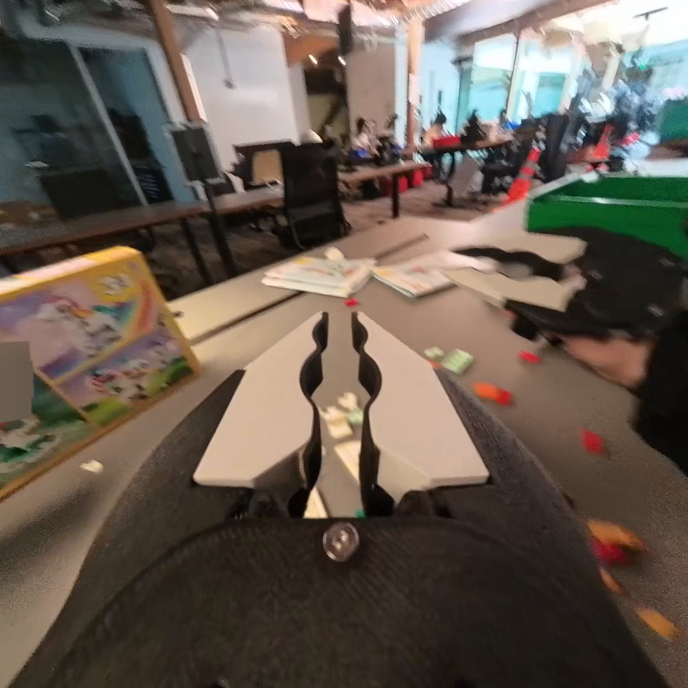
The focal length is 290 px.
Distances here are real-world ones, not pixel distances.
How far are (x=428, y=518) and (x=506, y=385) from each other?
0.26m

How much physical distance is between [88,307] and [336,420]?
224 millimetres

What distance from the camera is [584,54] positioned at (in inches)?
182.61

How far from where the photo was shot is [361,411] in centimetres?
26.4

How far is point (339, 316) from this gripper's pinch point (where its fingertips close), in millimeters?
260

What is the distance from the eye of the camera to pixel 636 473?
19.6cm

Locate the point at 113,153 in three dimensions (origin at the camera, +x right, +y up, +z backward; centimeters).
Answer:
(-365.5, 301.8, -457.5)

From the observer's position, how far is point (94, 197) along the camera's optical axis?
2.33m

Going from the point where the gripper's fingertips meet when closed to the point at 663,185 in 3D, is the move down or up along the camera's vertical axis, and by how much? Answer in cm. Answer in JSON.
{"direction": "up", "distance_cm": 24.1}

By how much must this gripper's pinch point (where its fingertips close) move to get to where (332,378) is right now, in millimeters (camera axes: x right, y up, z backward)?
(-13, -51, -155)

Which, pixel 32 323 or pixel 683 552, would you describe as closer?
pixel 683 552

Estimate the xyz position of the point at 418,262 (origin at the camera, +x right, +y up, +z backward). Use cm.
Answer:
(14.0, 15.2, -53.9)

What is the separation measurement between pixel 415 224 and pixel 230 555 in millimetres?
829

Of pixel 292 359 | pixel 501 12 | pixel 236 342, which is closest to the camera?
pixel 292 359

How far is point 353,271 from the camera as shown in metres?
0.52

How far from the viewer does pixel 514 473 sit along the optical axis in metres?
0.07

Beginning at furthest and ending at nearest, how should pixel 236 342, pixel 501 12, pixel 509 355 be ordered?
pixel 501 12 → pixel 236 342 → pixel 509 355

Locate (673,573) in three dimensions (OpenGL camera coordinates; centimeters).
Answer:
(17.5, -12.2, -15.3)

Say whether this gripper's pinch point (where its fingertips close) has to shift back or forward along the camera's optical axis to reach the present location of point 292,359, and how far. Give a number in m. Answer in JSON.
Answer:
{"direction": "back", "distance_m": 0.053}

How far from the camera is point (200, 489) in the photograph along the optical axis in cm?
6.2

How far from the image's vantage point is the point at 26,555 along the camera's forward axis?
7.56 inches

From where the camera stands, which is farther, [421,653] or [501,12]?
[501,12]

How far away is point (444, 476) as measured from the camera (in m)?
0.06

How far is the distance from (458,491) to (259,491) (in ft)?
0.14

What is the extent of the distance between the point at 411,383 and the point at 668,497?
222 mm

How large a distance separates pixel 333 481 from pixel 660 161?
123.81 inches

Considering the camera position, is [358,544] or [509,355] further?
[509,355]
